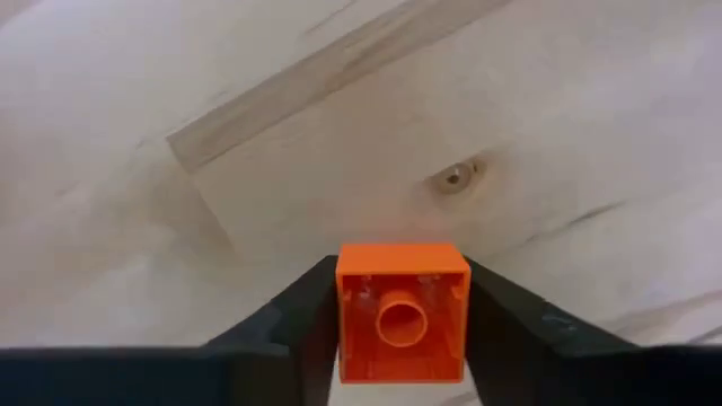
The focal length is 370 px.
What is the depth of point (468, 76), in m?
0.094
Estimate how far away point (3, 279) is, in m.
0.111
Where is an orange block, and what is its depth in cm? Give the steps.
Location: (402, 281)
Endpoints: (340, 313), (466, 313)
Size in the image = 466 - 340 = 126 px
Physical size ≈ 2.9 cm
Distance = focal length * physical size / size in the image = 370 * 2.9 / 126 = 8.5 cm
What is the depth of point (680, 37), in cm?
9.1
